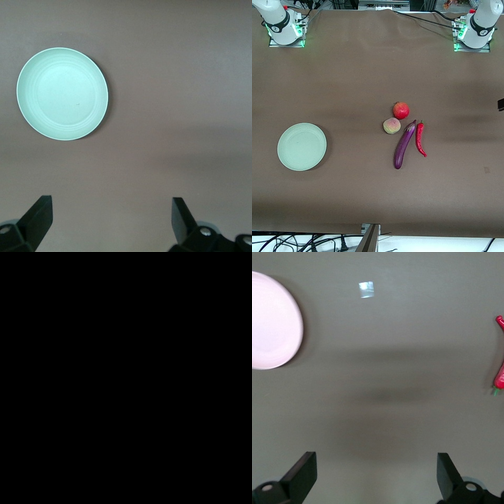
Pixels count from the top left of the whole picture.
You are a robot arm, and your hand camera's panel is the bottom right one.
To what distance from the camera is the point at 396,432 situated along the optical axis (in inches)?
20.50

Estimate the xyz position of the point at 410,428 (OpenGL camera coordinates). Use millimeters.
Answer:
(83, -130, -514)

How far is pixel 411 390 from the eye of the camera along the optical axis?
484 millimetres

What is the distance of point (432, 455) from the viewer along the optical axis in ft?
1.746

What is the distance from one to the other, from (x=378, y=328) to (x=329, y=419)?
0.844 ft

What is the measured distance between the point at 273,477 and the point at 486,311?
0.703 m

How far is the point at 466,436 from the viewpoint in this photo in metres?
0.507

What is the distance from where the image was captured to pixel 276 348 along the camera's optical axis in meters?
0.478

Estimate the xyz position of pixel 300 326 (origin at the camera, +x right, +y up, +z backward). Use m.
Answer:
(-0.164, 0.109, -0.443)

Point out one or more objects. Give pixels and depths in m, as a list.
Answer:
- pink plate (257, 320): 0.463 m

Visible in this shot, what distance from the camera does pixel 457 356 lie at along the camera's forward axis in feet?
1.479

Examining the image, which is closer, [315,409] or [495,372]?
[495,372]

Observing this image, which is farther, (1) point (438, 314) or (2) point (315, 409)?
(2) point (315, 409)

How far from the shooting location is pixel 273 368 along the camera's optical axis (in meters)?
0.498

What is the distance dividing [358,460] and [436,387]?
0.955 ft

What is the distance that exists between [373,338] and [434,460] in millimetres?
358

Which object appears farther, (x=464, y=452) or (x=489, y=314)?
(x=464, y=452)

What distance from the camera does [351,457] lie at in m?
0.555
